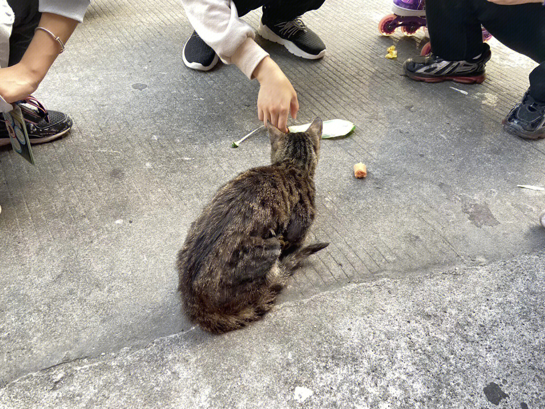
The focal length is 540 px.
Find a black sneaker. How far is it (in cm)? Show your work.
Pixel: (448, 68)
Edge pixels: (403, 69), (484, 67)
Span in the image = √((484 - 403)² + (69 - 67)²) = 81 px
True span ≈ 21.1 cm
Distance = focal length × true span / span in the image = 540 × 21.1 / 81 = 140.7 cm
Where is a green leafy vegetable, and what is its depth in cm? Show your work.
Pixel: (329, 129)
Edge pixels: (288, 129), (355, 128)
Span in the image = √((355 - 288)² + (129 - 128)²) = 67 px
True span ≈ 15.7 cm
Distance = focal length × true span / span in the image = 540 × 15.7 / 67 = 126.5 cm
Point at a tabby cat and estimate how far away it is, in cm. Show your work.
Pixel: (252, 236)
Edge pixels: (202, 325), (318, 117)
Span in the image = √((318 - 202)² + (325 - 117)²) = 238 px
True span ≈ 40.8 cm
Distance = focal length × true span / span in the image = 540 × 40.8 / 238 = 92.6 cm
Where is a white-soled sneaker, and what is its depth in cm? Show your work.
Pixel: (293, 37)
Edge pixels: (260, 22), (325, 51)
Span in the image = √((325 - 260)² + (51 - 22)²) = 71 px
True span ≈ 19.9 cm
Distance = focal length × true span / span in the image = 540 × 19.9 / 71 = 151.4 cm
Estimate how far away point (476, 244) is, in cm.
104.0
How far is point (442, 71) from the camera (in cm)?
142.0
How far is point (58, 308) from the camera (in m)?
0.943
